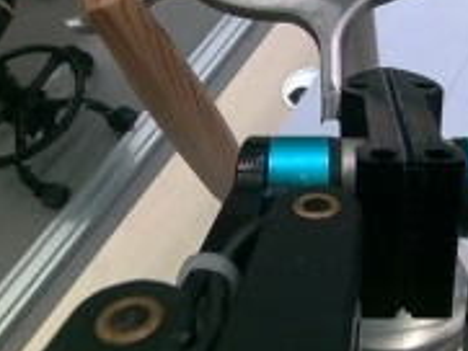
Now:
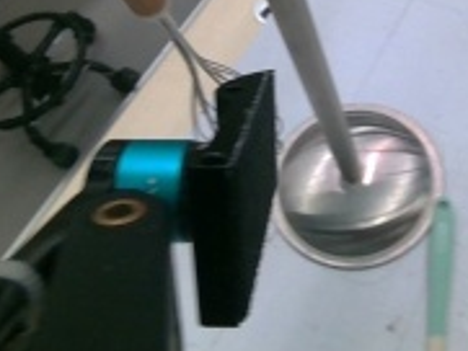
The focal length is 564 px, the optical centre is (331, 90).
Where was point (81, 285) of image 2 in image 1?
on the gripper
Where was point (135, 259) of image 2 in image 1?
on the gripper
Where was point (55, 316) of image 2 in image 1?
on the gripper
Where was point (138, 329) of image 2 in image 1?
on the gripper
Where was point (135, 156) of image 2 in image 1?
on the gripper
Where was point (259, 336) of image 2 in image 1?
out of view
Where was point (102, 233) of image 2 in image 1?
on the gripper
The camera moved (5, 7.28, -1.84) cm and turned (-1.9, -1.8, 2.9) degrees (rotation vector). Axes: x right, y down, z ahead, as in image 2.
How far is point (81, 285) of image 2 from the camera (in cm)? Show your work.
Match in image 1: it moves with the camera, so can't triangulate
Depth by eye: about 5.6 cm
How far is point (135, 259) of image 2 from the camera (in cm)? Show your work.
Match in image 1: it moves with the camera, so can't triangulate
Depth by eye: about 6.0 cm
